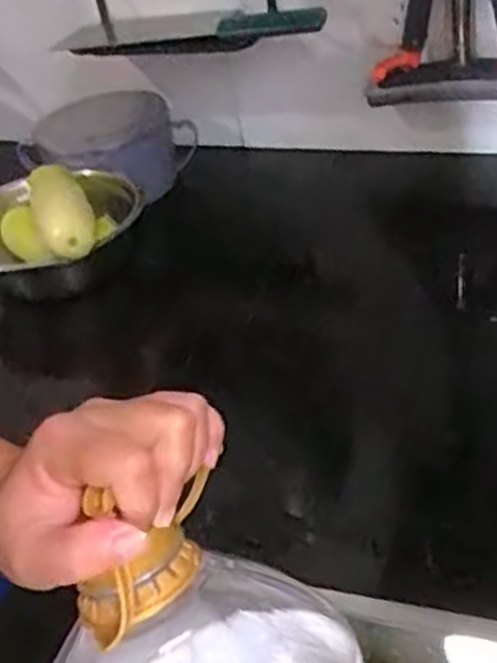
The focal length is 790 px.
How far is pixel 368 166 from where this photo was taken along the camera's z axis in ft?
3.044

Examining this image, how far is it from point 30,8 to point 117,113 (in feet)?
0.634

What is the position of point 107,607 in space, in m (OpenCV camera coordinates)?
(-0.060, 0.119, 0.351)

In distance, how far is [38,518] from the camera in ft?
1.097

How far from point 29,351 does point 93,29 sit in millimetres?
398

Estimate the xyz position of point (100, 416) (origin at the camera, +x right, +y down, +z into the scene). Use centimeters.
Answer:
(-6.3, 3.7, 35.0)

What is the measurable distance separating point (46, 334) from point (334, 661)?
445 mm

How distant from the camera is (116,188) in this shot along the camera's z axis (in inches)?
32.35

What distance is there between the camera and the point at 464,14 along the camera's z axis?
2.463 feet

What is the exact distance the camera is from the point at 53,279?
0.756m

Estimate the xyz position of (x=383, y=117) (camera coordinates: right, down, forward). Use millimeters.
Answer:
(152, -240, 870)

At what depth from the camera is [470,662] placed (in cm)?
42.8

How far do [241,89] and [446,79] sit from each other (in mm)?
251

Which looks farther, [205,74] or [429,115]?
[205,74]

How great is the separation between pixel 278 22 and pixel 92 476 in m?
0.576

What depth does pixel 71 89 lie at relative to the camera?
1010mm

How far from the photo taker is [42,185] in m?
0.777

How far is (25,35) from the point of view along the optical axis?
3.221 ft

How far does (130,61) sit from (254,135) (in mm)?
168
